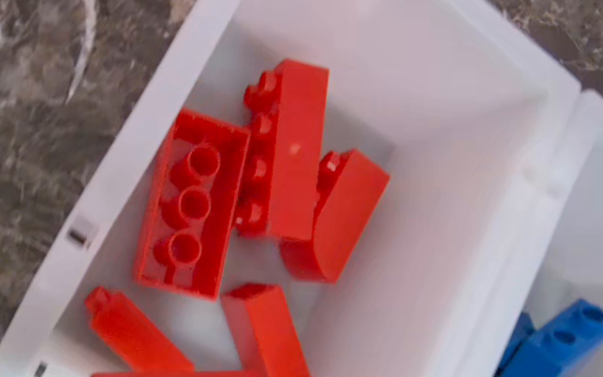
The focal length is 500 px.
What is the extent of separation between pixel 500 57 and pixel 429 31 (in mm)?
23

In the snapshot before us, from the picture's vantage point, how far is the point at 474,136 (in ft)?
0.689

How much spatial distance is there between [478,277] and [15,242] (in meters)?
0.164

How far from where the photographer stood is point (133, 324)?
162mm

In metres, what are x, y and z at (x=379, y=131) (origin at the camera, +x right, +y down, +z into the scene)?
(0.032, -0.023, 0.251)

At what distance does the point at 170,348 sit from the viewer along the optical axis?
167 mm

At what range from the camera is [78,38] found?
0.197 metres

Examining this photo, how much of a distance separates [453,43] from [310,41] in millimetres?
55

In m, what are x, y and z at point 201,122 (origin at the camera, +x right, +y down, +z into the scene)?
(-0.039, -0.023, 0.190)

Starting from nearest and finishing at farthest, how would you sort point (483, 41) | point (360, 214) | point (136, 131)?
point (136, 131) → point (483, 41) → point (360, 214)

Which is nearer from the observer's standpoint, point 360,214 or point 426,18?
point 426,18

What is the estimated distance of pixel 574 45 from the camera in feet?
1.048

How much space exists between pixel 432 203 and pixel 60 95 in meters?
0.151

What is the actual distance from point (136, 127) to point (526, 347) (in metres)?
0.175

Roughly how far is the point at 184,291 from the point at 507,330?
0.106m

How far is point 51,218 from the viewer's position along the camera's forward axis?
18.3 centimetres

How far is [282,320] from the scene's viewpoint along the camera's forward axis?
18.7 cm

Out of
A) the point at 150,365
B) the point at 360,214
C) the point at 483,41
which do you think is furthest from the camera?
the point at 360,214

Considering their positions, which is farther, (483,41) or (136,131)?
(483,41)

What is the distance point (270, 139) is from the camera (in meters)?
0.198

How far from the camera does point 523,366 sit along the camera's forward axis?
0.225 m

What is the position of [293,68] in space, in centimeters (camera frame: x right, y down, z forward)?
(-0.6, -4.2, 20.2)

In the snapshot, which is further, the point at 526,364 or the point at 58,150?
the point at 526,364
